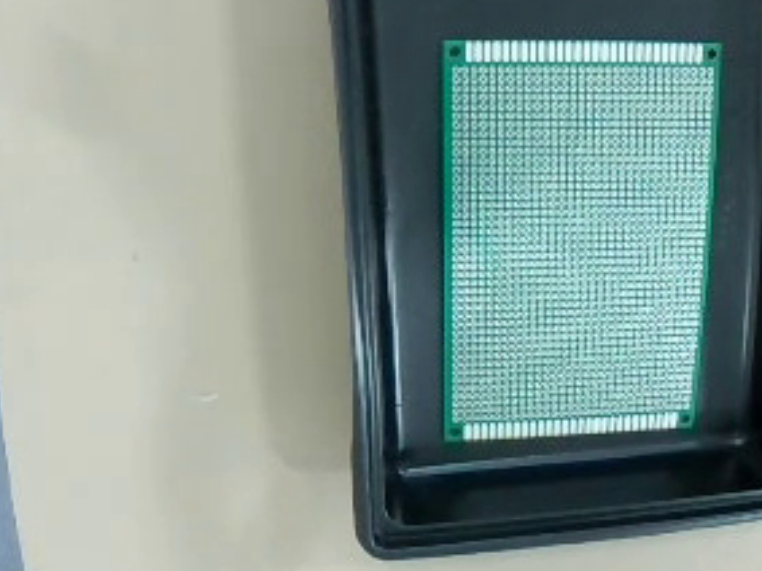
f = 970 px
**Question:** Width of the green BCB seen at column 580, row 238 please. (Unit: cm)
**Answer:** 8.0cm

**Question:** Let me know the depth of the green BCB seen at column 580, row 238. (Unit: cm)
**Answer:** 27.4cm

